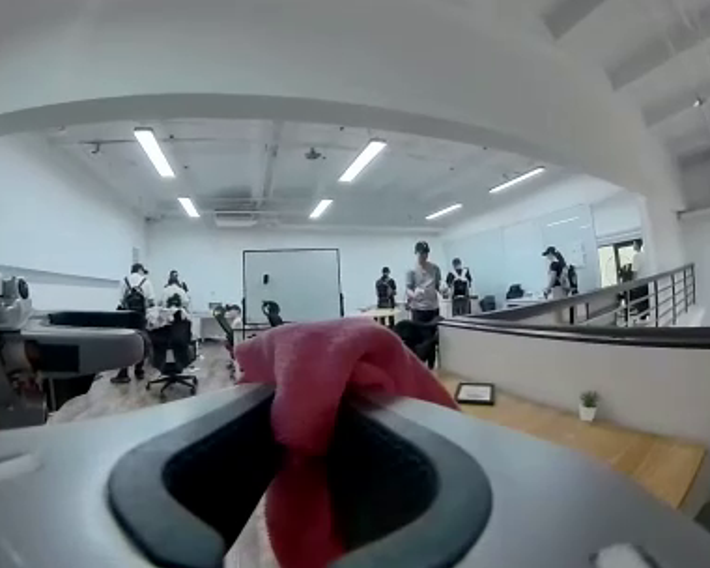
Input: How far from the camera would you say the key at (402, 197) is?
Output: not in view
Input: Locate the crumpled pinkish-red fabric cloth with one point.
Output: (316, 369)
